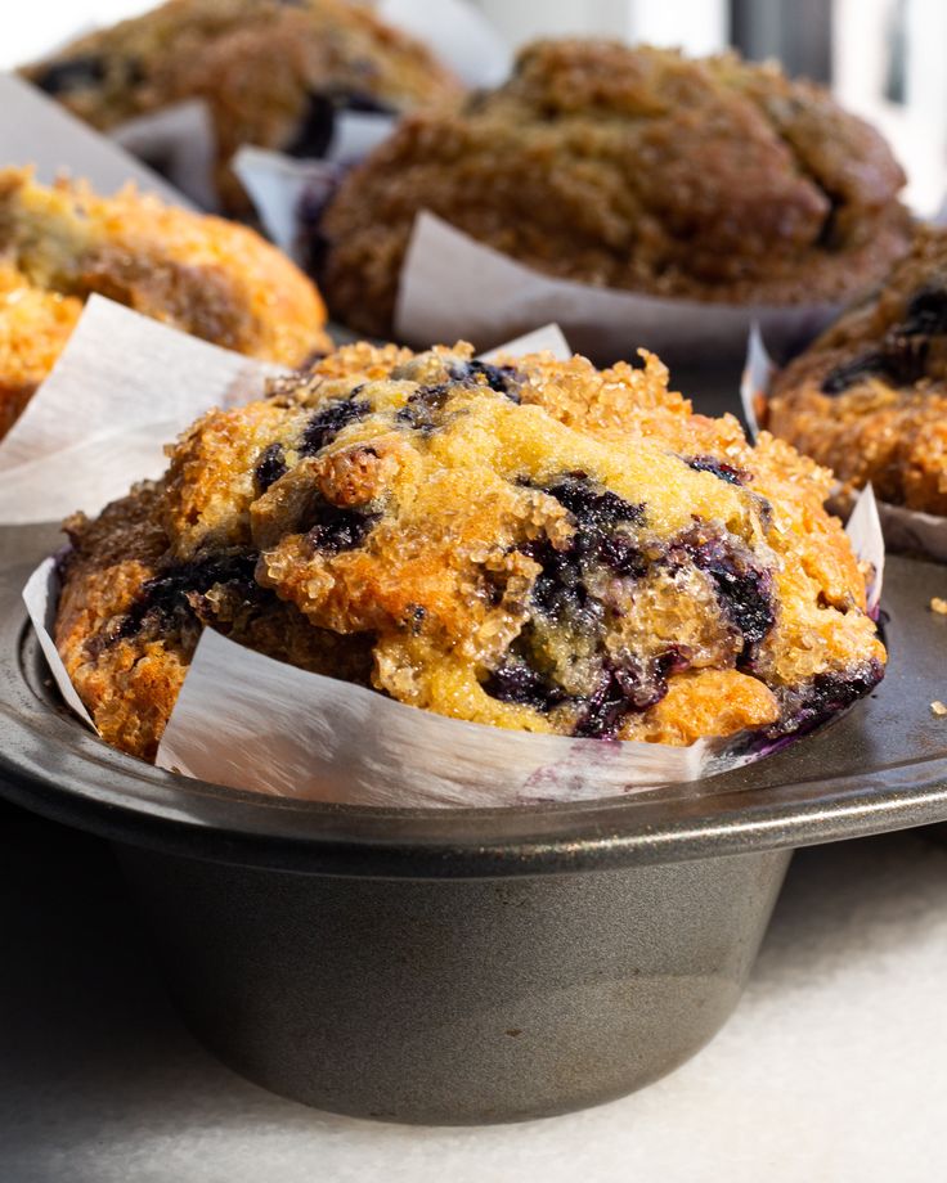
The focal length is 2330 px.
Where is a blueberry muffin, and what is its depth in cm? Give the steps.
Position in the image: (480, 557)
Edge pixels: (68, 531), (860, 570)
Size in the image = √((860 - 68)² + (570 - 531)²) = 793 px
True size ≈ 7.6 cm
Distance from the camera = focal length × true size / size in the image = 2330 × 7.6 / 793 = 22.3 cm
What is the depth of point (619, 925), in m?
0.216
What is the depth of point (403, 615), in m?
0.213
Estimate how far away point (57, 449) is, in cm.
30.5
